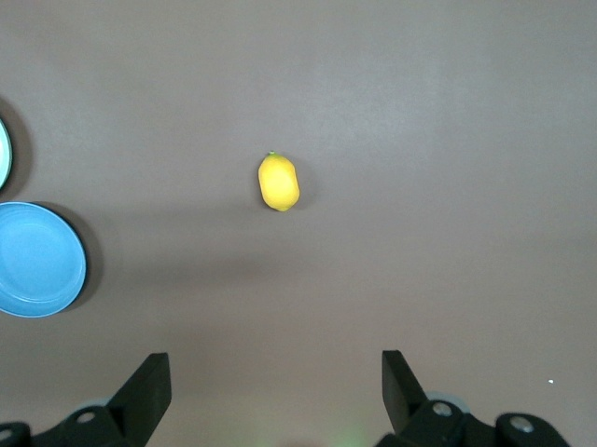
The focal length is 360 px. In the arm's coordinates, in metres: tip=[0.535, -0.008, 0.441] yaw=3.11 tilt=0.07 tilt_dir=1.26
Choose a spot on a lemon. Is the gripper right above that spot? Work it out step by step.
Lemon: at (278, 182)
Spot straight below the gripper: (296, 213)
Gap right in the picture ≈ -0.024 m
Gap up in the picture ≈ 0.055 m
Picture right, in the arm's axes = (cos(yaw), sin(yaw)) = (cos(3.11), sin(3.11)) = (-1.000, 0.032)
Picture up, in the arm's axes = (-sin(yaw), cos(yaw)) = (-0.032, -1.000)
Move = gap right · picture right + gap up · picture up = -0.024 · (-1.000, 0.032) + 0.055 · (-0.032, -1.000) = (0.022, -0.056) m
Target = tip + move = (0.535, -0.008) + (0.022, -0.056) = (0.557, -0.064) m
Length of the move = √(0.022² + (-0.056)²) = 0.060 m
Lined up (within 0.02 m)? 0.060 ≥ 0.02, so no
